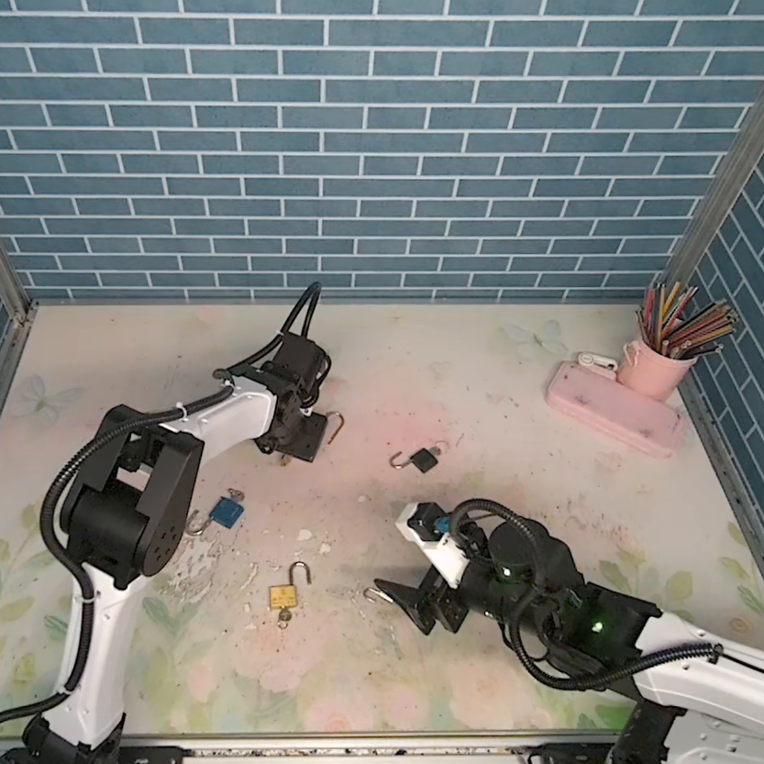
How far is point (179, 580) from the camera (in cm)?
90.7
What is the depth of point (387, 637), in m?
0.857
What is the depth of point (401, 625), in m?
0.868
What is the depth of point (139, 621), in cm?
86.9
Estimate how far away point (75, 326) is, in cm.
120.7
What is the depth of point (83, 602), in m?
0.587
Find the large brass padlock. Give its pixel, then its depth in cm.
(281, 596), 88.6 cm
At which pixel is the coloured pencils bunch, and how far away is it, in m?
(670, 318), 1.060 m
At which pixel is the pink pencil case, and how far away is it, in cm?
(601, 401), 107.6 cm
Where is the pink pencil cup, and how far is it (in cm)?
(660, 378), 105.8 cm
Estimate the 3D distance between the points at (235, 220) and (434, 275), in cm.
37.4
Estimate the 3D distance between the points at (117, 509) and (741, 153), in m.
1.022
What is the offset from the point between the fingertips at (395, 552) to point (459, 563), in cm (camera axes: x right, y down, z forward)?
5.6, -1.4, -9.3
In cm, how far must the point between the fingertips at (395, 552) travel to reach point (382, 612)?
12.4
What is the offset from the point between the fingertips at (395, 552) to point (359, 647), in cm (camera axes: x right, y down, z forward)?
-3.9, 13.4, 5.1
